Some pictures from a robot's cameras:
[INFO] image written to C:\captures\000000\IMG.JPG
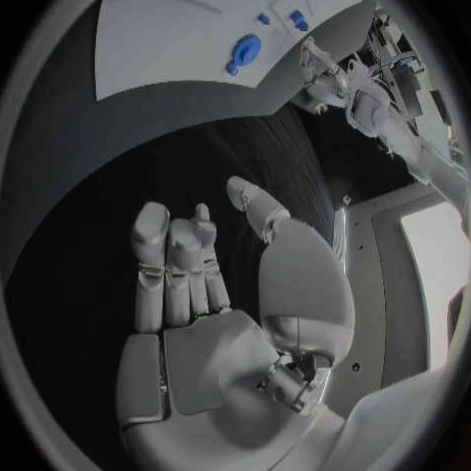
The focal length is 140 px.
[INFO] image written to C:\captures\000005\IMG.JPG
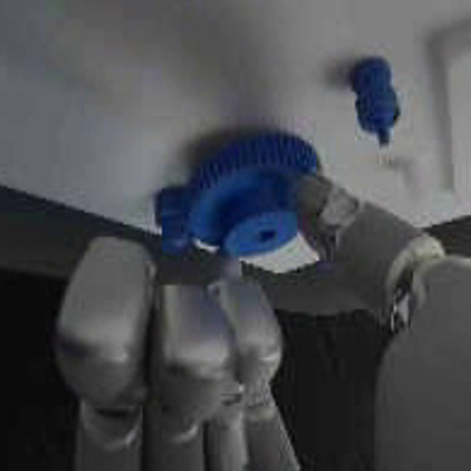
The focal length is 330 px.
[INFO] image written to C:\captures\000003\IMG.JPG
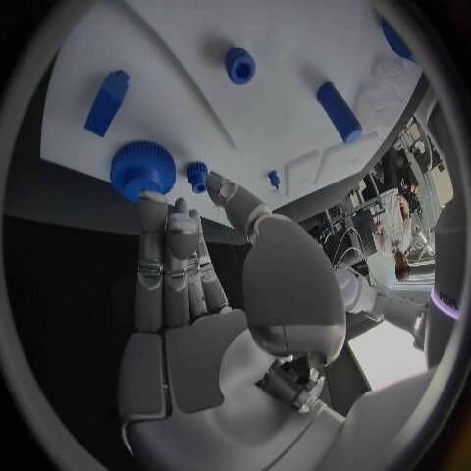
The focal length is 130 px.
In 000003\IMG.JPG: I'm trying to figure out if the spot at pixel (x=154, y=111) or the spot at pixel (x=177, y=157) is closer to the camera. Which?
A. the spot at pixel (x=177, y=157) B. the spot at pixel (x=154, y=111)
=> B
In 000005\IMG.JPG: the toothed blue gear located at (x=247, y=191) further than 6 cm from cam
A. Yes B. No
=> A
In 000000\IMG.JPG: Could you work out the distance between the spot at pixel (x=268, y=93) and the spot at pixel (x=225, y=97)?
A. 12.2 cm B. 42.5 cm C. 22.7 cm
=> C
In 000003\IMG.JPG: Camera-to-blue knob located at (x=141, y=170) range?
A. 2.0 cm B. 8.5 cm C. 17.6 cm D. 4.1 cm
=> B
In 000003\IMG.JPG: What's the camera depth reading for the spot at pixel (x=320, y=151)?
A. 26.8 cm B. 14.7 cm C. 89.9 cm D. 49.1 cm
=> B
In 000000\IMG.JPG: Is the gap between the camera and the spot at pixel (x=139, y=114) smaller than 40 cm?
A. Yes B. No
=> A
